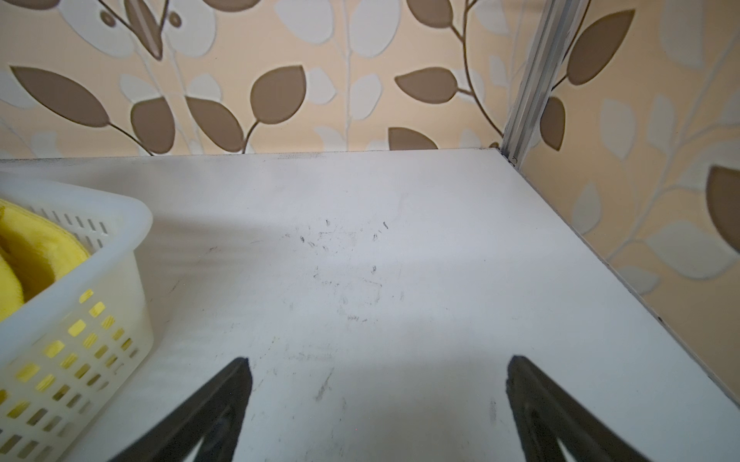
depth to the white perforated basket seen at (75, 340) - 14cm
left/right shift for the white perforated basket seen at (75, 340) - left 16cm
